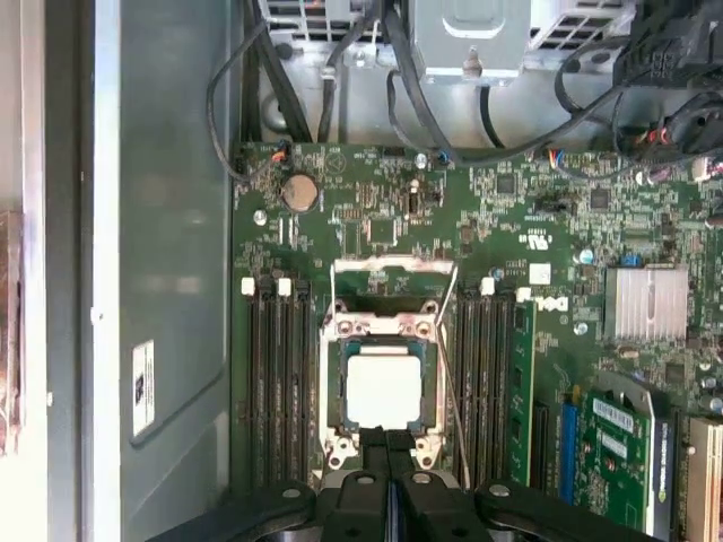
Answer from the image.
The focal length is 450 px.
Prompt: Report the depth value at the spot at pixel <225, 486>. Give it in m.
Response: Its depth is about 0.273 m.

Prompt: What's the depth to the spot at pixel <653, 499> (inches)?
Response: Its depth is about 8.1 in.

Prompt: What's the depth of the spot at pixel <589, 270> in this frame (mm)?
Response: I'd estimate 272 mm.

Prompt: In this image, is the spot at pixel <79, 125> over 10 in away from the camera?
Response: No

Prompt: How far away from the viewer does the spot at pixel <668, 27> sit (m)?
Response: Around 0.187 m.

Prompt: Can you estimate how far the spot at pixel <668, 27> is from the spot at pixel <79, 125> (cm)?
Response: Best guess: 22.6 cm.

